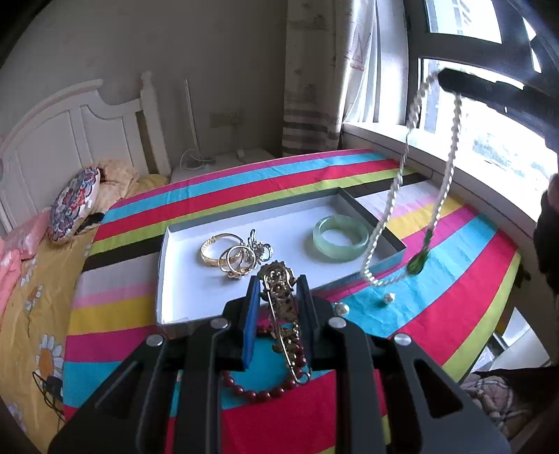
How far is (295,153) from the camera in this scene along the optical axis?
94.5cm

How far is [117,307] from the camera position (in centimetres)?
21.3

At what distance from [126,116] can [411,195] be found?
1.212m

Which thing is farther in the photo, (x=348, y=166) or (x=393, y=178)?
(x=348, y=166)

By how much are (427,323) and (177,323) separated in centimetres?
26.0

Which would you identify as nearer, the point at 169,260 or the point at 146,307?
the point at 146,307

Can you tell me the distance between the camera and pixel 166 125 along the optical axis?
0.899 meters

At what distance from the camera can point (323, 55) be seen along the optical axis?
66.5 centimetres

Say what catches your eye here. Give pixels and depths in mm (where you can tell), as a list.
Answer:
- jade bangle (341, 238)
- necklace (388, 210)
- striped cloth (437, 307): 193 mm
- window sill (489, 189)
- green pendant (418, 265)
- gold pin brooch (280, 297): 116 mm

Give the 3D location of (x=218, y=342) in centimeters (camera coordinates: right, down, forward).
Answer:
(-2.2, 4.2, 7.0)

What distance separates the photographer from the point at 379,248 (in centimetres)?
27.3

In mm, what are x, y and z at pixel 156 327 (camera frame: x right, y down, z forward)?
(-137, 110, 197)

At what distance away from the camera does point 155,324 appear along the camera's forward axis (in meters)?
0.201

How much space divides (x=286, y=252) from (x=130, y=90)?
1.122 m

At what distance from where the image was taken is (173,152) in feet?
3.253

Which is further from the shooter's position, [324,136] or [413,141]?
[324,136]

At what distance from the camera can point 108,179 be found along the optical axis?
2.483 ft

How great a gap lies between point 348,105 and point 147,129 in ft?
3.061
